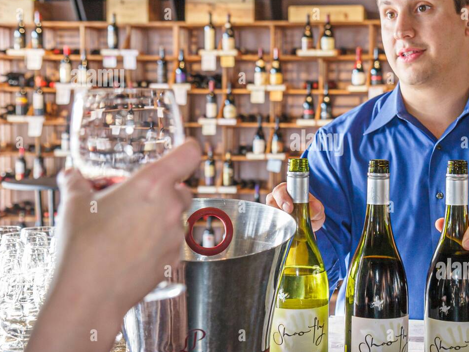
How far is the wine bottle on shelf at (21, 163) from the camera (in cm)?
555.9
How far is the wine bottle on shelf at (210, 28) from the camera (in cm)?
512.9
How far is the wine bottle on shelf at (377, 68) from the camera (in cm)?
503.9
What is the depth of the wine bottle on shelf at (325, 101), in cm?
512.1
